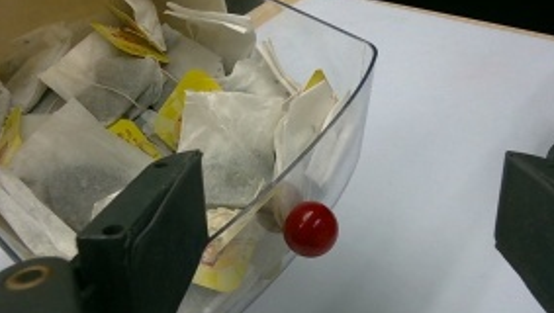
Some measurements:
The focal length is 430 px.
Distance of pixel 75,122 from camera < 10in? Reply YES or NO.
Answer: YES
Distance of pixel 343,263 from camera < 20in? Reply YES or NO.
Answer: YES
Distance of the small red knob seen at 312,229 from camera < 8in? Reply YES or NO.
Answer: YES
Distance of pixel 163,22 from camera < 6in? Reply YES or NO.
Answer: NO
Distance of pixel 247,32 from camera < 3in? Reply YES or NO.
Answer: NO
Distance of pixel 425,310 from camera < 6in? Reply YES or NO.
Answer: NO
